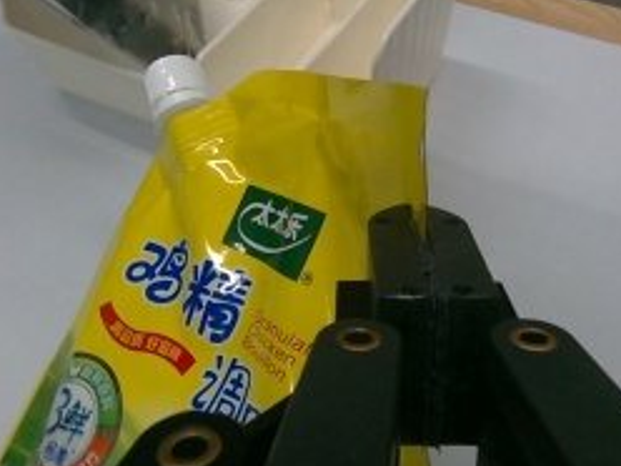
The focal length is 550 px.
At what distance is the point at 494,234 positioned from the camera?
0.254 meters

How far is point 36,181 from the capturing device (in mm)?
302

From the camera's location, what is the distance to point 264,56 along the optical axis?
0.293 m

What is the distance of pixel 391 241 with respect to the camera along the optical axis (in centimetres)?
10.2

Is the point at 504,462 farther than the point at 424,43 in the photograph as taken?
No

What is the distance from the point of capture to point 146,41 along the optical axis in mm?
256

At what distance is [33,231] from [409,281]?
24.9 cm

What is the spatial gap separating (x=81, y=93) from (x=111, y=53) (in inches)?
3.12

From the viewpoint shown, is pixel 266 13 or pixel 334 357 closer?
pixel 334 357

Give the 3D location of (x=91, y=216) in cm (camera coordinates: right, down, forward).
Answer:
(-10.9, -0.8, 28.4)

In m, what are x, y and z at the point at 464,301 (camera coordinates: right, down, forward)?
(0.023, 0.010, 0.080)

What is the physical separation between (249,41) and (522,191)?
6.24 inches

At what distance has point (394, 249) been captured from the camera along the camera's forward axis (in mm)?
96

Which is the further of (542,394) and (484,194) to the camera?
(484,194)

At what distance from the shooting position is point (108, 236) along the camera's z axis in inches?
10.89

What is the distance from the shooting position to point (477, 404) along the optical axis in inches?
3.17

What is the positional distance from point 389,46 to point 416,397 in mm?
162
